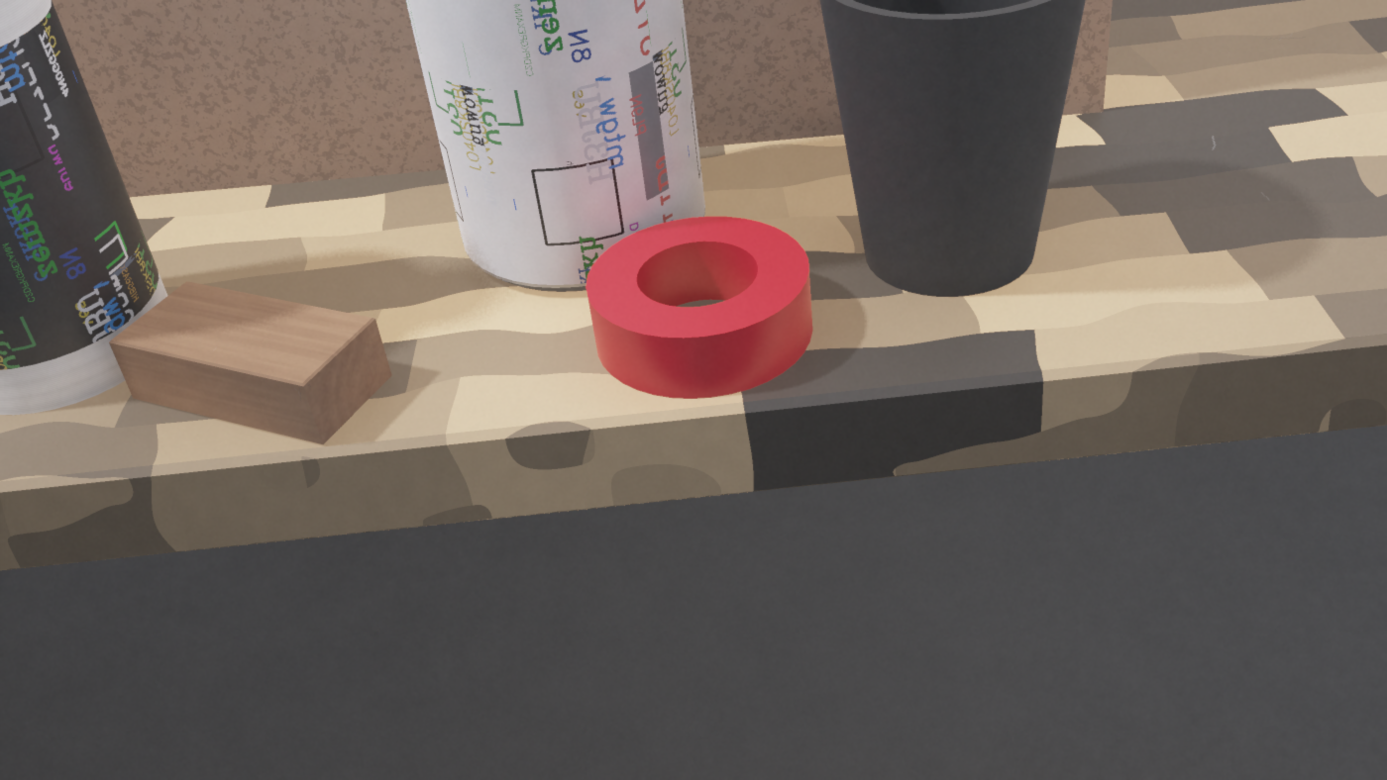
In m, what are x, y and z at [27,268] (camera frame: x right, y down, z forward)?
(-0.170, -0.031, 0.354)

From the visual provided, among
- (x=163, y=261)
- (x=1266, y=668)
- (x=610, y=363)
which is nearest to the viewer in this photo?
(x=610, y=363)

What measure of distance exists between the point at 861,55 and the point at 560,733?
83.3 cm

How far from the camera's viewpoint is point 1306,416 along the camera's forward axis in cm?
35.6

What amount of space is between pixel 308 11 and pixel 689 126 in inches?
5.28

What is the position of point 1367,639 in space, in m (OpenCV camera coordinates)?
(0.521, 0.193, 1.072)

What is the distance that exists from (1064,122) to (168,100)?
292 millimetres

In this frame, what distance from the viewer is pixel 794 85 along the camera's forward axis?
44.8 cm

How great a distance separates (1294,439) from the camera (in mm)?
1264

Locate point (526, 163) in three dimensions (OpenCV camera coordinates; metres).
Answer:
(-0.044, -0.060, 0.370)

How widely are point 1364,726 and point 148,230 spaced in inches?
36.11

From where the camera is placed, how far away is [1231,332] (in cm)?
35.1

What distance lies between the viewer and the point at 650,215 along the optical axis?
1.271ft

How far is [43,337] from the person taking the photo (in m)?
0.365

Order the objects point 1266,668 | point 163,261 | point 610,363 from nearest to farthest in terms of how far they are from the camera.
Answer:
point 610,363
point 163,261
point 1266,668

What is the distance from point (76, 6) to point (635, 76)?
0.195 m

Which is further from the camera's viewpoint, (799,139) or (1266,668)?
(1266,668)

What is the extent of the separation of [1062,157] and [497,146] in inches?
7.00

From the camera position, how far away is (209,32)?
43.9cm

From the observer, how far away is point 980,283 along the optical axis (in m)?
0.373

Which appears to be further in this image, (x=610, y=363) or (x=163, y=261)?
(x=163, y=261)

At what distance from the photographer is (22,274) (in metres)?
0.354

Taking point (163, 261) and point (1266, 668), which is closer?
point (163, 261)
